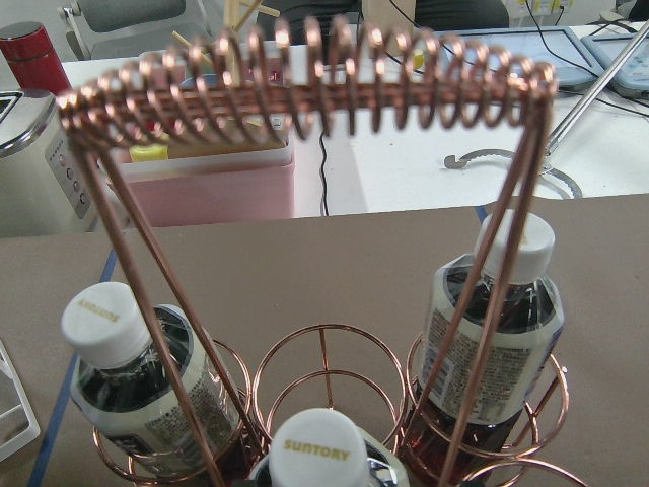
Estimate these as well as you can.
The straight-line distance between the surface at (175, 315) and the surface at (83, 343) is 5.1cm.
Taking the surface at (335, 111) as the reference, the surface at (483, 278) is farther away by 12.4cm.
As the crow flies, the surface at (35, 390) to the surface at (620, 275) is 53.9cm.
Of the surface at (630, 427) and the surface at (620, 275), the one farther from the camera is the surface at (620, 275).
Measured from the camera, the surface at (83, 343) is 17.6cm away.
